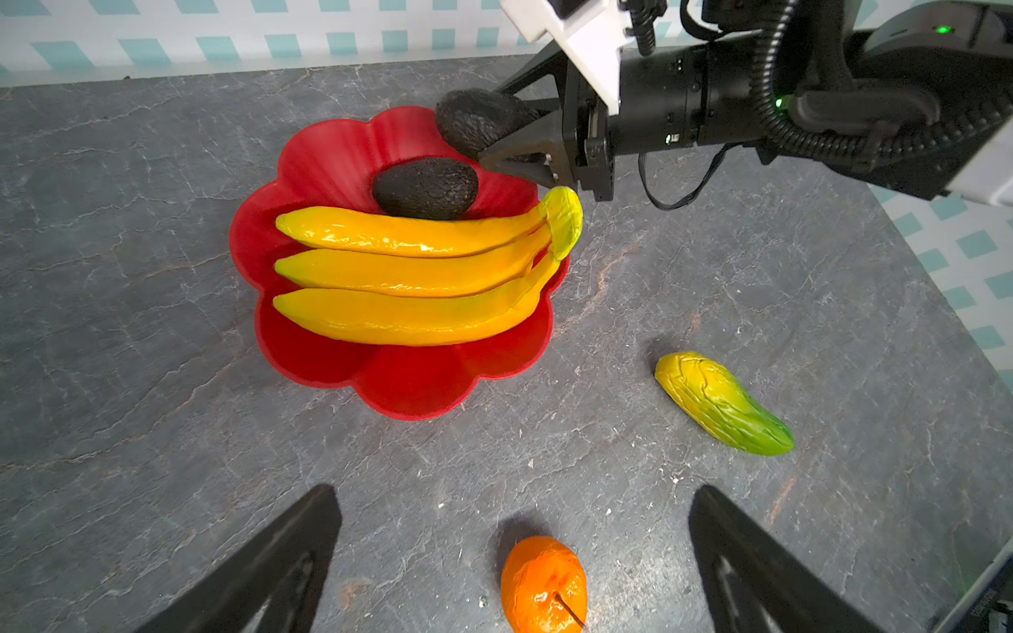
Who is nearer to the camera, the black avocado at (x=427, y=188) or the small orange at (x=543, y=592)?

small orange

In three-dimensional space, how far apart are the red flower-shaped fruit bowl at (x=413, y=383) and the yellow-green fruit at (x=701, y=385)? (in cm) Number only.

24.4

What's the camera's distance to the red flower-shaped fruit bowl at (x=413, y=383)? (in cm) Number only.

26.1

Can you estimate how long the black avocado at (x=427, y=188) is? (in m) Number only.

0.091

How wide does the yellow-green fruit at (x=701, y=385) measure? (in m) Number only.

0.047

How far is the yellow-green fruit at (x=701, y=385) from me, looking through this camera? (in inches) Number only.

12.2

